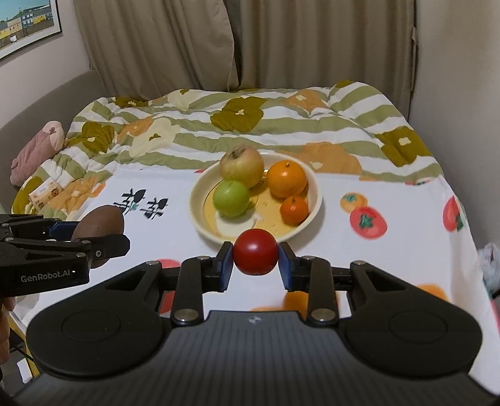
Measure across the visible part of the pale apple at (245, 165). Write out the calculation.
True size ≈ 6.8 cm
Opposite edges: (222, 157), (263, 172)
Apparent size = √((263 − 222)² + (172 − 157)²) = 44 px
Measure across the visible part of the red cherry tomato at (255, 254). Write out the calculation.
True size ≈ 2.8 cm
Opposite edges: (255, 228), (255, 275)
Apparent size = 275 − 228 = 47 px
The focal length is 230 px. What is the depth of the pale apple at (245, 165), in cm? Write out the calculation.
Distance from the camera = focal length × true size / apparent size = 230 × 6.8 / 44 = 35.5 cm
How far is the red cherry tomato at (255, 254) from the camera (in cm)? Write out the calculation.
Distance from the camera = focal length × true size / apparent size = 230 × 2.8 / 47 = 13.7 cm
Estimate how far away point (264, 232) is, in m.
0.139
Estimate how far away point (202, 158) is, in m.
0.832
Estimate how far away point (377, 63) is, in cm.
105.8
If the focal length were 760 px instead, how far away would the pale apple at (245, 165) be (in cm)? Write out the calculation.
Distance from the camera = focal length × true size / apparent size = 760 × 6.8 / 44 = 117.5 cm
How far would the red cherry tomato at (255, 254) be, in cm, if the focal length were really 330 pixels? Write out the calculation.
Distance from the camera = focal length × true size / apparent size = 330 × 2.8 / 47 = 19.7 cm
